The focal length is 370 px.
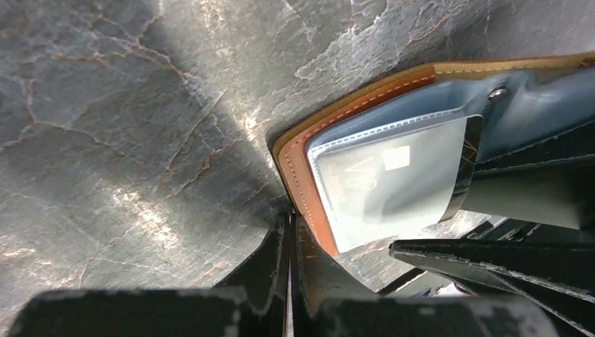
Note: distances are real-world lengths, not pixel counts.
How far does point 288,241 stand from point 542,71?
96 millimetres

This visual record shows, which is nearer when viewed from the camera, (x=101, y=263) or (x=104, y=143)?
(x=104, y=143)

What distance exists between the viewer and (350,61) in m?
0.108

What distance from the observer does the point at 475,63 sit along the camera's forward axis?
117 mm

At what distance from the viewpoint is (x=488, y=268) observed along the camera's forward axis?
127 mm

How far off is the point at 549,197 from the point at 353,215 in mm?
74

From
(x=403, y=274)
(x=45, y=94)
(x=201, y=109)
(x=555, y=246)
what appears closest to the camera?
(x=45, y=94)

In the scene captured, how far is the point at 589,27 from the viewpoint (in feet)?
0.563

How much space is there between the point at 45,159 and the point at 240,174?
0.053m

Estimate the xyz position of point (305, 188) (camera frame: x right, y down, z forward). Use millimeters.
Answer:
(3, 7, 135)

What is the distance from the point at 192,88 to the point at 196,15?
17mm

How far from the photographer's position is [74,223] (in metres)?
0.096

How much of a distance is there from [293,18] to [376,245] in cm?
16.8

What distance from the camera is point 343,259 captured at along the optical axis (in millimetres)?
213

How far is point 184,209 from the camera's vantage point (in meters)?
0.115

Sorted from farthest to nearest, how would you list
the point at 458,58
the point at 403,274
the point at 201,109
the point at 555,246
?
the point at 403,274 → the point at 458,58 → the point at 555,246 → the point at 201,109

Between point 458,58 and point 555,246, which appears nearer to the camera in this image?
point 555,246

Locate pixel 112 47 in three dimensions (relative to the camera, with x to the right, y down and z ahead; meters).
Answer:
(-0.036, -0.023, 0.072)

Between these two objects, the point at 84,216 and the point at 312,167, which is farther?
the point at 312,167

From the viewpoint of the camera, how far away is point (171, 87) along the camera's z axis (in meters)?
0.084

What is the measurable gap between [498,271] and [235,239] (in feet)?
0.307

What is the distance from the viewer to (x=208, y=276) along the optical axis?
0.496 feet

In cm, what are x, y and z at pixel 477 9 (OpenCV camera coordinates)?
(5.8, -5.1, 12.1)
